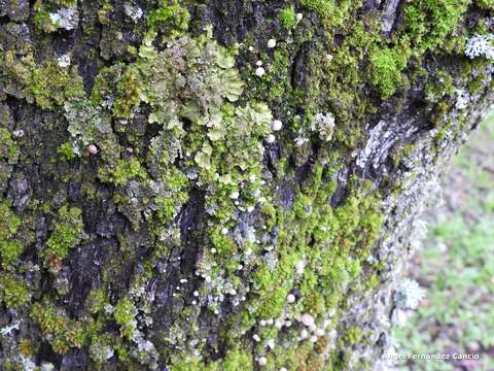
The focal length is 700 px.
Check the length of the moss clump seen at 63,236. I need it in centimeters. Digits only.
4.2
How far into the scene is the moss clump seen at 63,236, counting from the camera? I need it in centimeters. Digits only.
44.6
